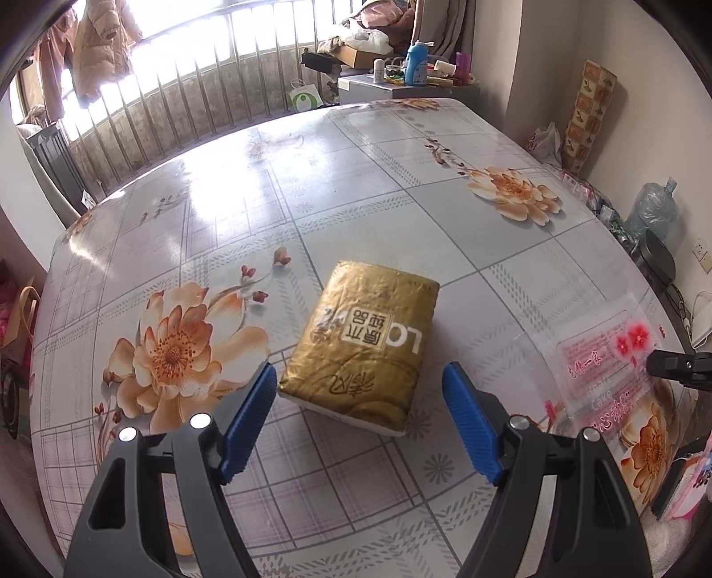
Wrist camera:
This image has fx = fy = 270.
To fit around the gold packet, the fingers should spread 2.0 inches.
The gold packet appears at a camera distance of 4.3 inches.
